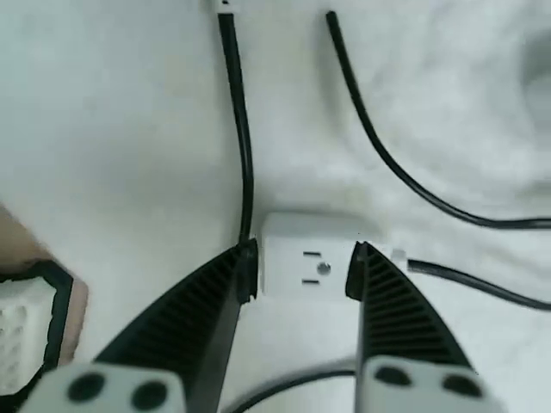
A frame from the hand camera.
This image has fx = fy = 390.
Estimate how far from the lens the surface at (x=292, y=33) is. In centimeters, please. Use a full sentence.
The range from the camera to the surface at (x=292, y=33) is 14.2 cm.
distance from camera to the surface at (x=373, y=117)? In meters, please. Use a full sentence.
From the lens, the surface at (x=373, y=117) is about 0.151 m away.
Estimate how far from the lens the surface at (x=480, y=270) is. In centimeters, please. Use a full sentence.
From the lens, the surface at (x=480, y=270) is about 17.2 cm away.
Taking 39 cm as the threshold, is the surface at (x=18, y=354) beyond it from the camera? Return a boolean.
False
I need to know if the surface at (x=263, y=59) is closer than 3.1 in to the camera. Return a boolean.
False
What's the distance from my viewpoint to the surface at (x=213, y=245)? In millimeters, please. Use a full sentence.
From where the picture was taken, the surface at (x=213, y=245) is about 173 mm away.
